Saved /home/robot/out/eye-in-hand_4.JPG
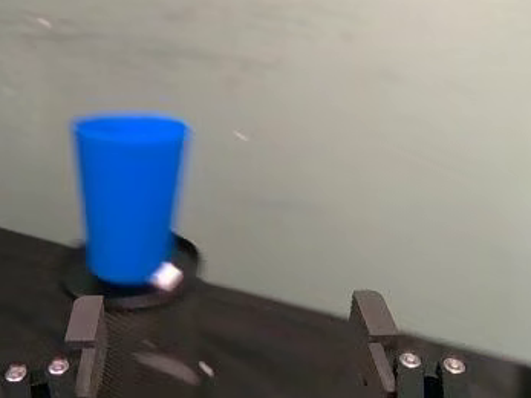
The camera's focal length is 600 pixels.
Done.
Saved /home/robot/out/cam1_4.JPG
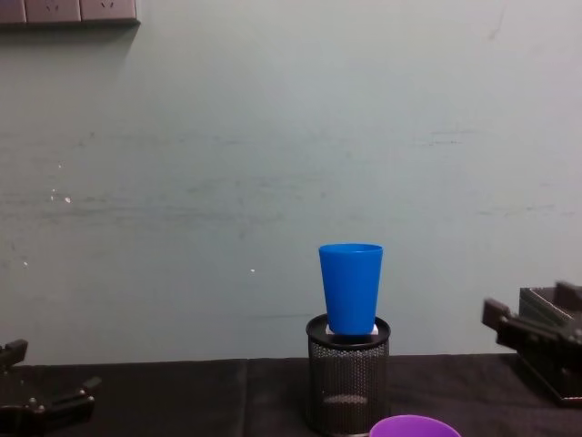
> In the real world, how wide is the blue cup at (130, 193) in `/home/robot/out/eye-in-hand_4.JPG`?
4.9 cm
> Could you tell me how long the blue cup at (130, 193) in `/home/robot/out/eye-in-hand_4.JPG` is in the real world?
9.4 cm
